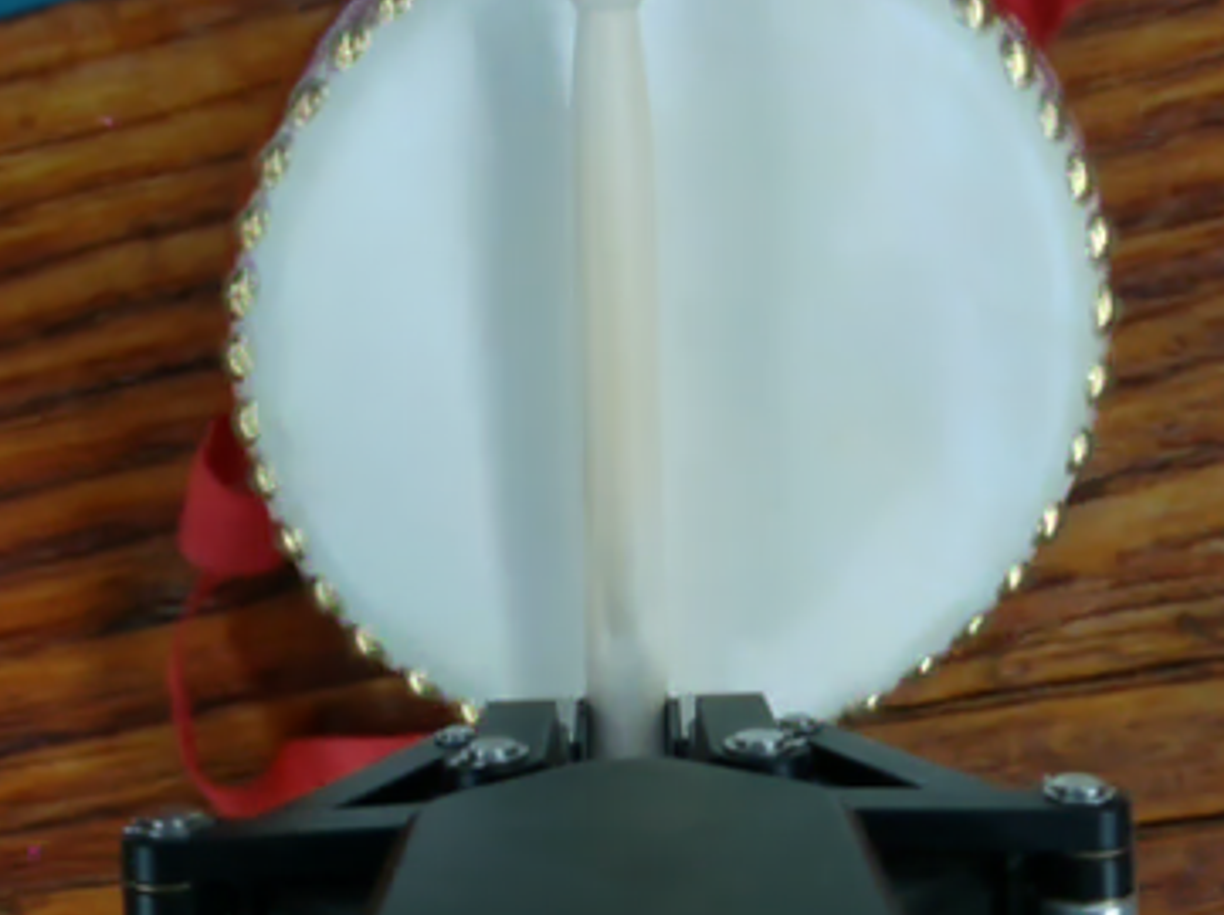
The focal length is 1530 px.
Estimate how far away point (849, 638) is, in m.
0.292
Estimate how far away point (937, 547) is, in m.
0.289
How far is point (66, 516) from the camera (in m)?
0.403
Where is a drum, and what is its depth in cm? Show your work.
Pixel: (883, 306)
Edges: (239, 269), (1107, 294)
Apparent size = sqrt((1107 - 239)**2 + (294 - 269)**2) = 868 px
Physical size ~ 16.0 cm
Distance from the camera = focal length * physical size / apparent size = 1530 * 16.0 / 868 = 28.2 cm
